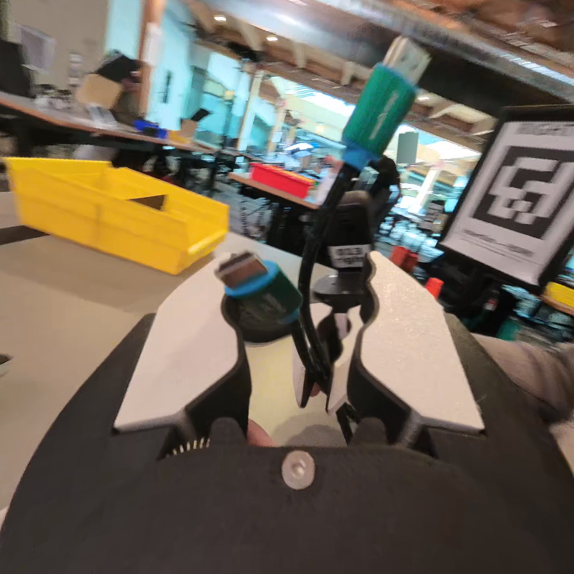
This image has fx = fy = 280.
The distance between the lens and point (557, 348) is 353 millimetres.
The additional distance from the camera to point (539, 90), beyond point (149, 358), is 3280 millimetres.
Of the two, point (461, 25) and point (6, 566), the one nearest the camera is point (6, 566).
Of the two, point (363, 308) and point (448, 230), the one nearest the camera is point (363, 308).
